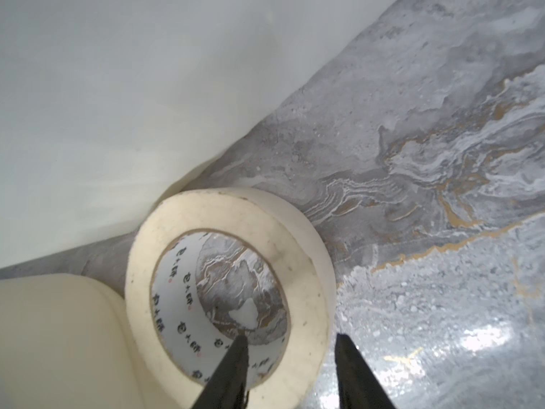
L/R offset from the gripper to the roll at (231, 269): Left 4 cm
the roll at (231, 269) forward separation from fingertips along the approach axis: 6 cm
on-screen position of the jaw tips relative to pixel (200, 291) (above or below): Below
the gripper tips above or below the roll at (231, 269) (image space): Below
